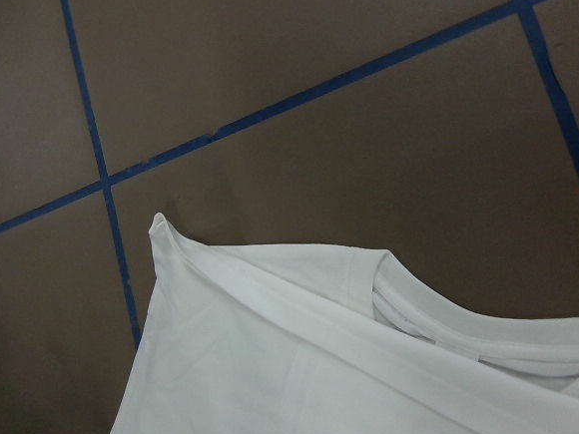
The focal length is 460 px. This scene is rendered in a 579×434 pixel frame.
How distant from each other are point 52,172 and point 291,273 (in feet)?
0.96

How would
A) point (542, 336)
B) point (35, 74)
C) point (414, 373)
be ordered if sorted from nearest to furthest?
point (542, 336) → point (414, 373) → point (35, 74)

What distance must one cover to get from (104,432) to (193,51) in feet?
1.23

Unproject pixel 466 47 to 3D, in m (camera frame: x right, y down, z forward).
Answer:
(0.129, -0.124, 0.336)

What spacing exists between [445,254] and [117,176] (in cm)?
31.3

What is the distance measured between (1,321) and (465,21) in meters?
0.54

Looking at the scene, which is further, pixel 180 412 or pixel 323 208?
pixel 180 412

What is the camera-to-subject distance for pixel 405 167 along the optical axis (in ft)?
1.15

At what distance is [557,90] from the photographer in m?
0.31

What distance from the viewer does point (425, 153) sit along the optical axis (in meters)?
0.34

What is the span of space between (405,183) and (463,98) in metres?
0.07

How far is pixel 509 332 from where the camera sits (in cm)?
31.7

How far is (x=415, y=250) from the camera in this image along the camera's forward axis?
1.130ft

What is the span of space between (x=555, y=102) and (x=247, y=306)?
275 millimetres

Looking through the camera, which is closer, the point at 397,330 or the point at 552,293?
the point at 552,293

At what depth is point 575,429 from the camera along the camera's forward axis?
11.80 inches

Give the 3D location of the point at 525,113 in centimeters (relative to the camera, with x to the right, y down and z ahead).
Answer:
(16.3, -7.2, 32.1)

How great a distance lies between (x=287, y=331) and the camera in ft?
1.24

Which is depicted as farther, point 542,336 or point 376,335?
point 376,335

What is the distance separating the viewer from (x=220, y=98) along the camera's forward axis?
41.2cm

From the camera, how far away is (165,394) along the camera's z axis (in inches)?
16.46

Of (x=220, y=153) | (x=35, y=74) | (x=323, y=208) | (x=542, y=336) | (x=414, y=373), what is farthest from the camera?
(x=35, y=74)

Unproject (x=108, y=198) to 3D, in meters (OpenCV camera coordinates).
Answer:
(-0.179, -0.019, 0.455)
